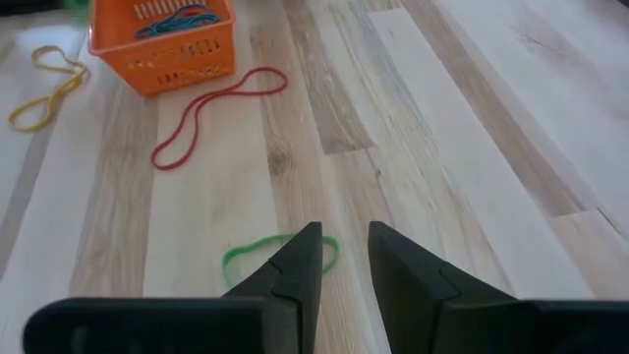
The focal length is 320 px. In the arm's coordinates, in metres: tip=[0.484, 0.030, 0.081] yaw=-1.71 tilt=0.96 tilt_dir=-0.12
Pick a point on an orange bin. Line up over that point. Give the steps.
Orange bin: pixel (167, 62)
Spot straight below the gripper: (338, 301)
Offset right in the picture ~ -0.141 m
Offset up in the picture ~ 0.189 m
Picture right, in the arm's axes = (cos(yaw), sin(yaw)) = (cos(-1.71), sin(-1.71)) = (-0.139, -0.990)
Picture up, in the arm's axes = (-sin(yaw), cos(yaw)) = (0.990, -0.139)
Move = offset right * picture right + offset up * picture up = -0.141 * (-0.139, -0.990) + 0.189 * (0.990, -0.139) = (0.207, 0.113) m
New position = tip + move = (0.484, 0.030) + (0.207, 0.113) = (0.691, 0.143) m
Distance to move = sqrt(0.207**2 + 0.113**2) = 0.236 m
Lined up before the move (within 0.02 m)? 0.236 >= 0.02, so no
